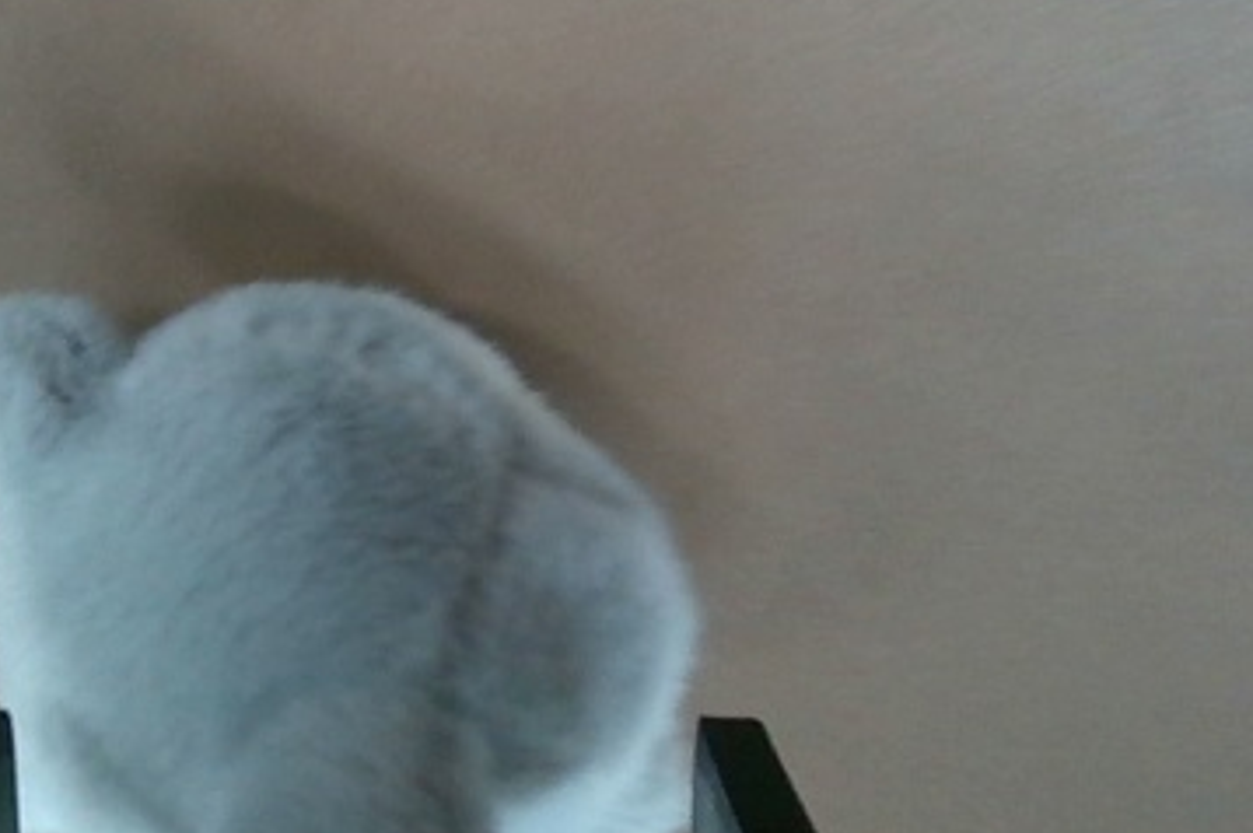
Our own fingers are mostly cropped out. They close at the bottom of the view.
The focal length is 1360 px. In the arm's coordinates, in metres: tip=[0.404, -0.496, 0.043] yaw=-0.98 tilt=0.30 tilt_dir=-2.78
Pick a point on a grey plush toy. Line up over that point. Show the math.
Grey plush toy: at (327, 638)
Spot straight below the gripper: (392, 582)
Offset right in the image ≈ 0.001 m
Offset up in the image ≈ 0.037 m (measured parallel to the ground, though from here the point appears below the landing spot)
Image right, in the arm's axes = (cos(yaw), sin(yaw)) = (cos(-0.98), sin(-0.98)) = (0.557, -0.830)
Image up, in the arm's axes = (-sin(yaw), cos(yaw)) = (0.830, 0.557)
Move = offset right * image right + offset up * image up = 0.001 * (0.557, -0.830) + 0.037 * (0.830, 0.557) = (0.031, 0.020) m
New position = tip + move = (0.404, -0.496) + (0.031, 0.020) = (0.435, -0.476) m
Length of the move = sqrt(0.031^2 + 0.020^2) = 0.037 m
Lined up to begin with (within 0.02 m)? 0.037 >= 0.02, so no
